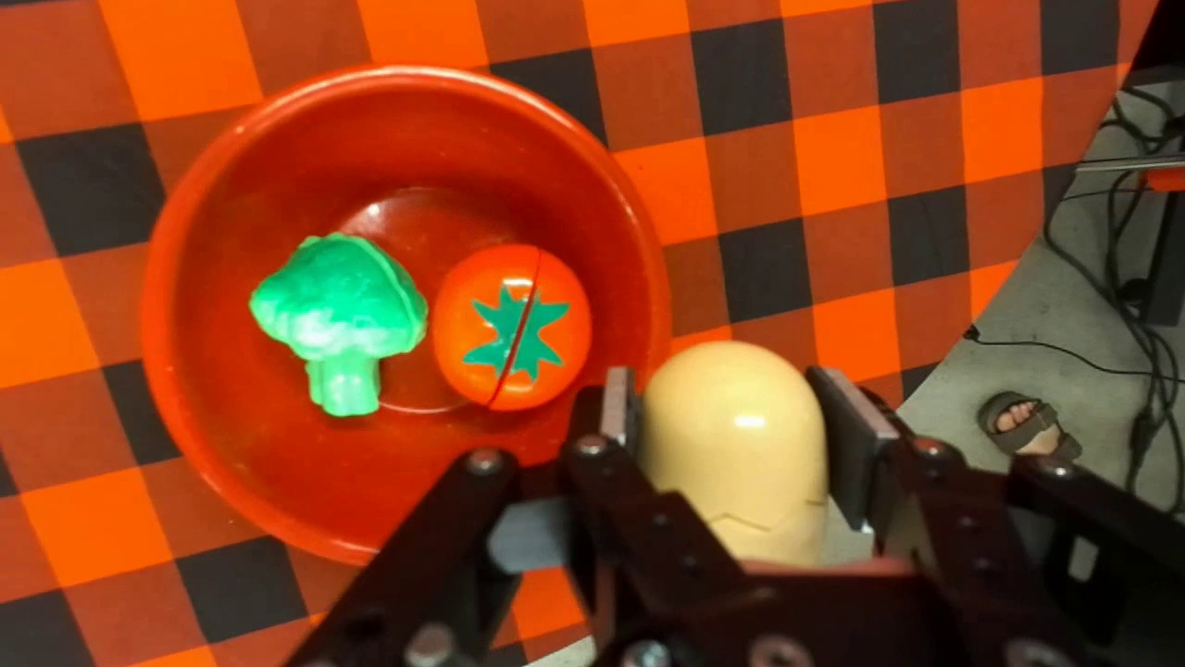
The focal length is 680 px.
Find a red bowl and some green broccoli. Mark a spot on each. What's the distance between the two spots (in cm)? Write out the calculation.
Red bowl: pixel (421, 158), depth: about 24.4 cm
Green broccoli: pixel (339, 304), depth: about 21.7 cm
Offset across the image: about 5.7 cm
Depth offset = 24.4 - 21.7 = 2.7 cm
Straight-line distance = sqrt(offset across the image^2 + depth offset^2) = sqrt(5.7^2 + 2.7^2) = 6.3 cm
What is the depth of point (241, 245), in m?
0.225
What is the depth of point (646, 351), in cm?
23.3
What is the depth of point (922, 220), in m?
0.308
